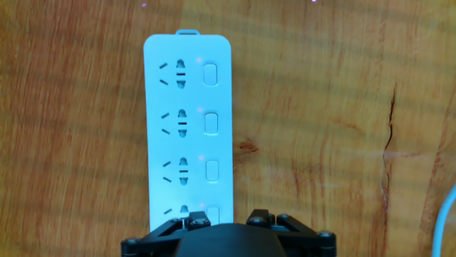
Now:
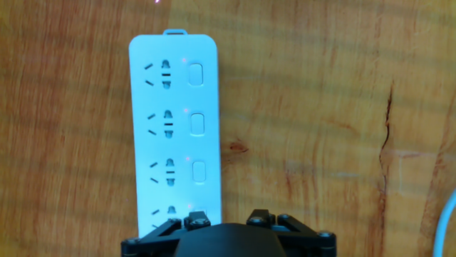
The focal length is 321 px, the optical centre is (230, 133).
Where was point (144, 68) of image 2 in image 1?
[159, 68]
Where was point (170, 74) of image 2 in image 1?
[185, 74]
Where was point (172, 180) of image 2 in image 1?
[185, 179]
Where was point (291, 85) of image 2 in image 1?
[300, 86]
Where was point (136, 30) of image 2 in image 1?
[148, 29]
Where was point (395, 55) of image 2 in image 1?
[397, 59]
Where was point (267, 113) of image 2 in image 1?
[276, 113]
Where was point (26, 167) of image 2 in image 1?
[30, 167]
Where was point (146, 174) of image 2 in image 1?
[159, 173]
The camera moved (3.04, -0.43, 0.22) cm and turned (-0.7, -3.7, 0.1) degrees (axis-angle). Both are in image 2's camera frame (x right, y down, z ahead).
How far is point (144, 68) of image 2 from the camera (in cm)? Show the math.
Same point in image 1: (159, 68)
Lens distortion: small
Without the rotation = (159, 68) rotated by (0.7, 3.7, -0.1) degrees = (180, 65)
Parallax in x = 180 - 144 = 36 px
Pixels from centre = 180 - 230 = -50 px
Depth = (focal length × move right - pixels from centre × move ahead) / parallax = (321 × 3.04 - (-50) × 0.22) / 36 = (975.84 - (-11)) / 36 = 986.84 / 36 = 27.4 cm
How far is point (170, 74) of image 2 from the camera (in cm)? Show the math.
Same point in image 1: (185, 74)
Lens distortion: small
Without the rotation = (185, 74) rotated by (0.7, 3.7, -0.1) degrees = (206, 70)
Parallax in x = 206 - 170 = 36 px
Pixels from centre = 206 - 230 = -24 px
Depth = (focal length × move right - pixels from centre × move ahead) / parallax = (321 × 3.04 - (-24) × 0.22) / 36 = (975.84 - (-5.28)) / 36 = 981.12 / 36 = 27.3 cm
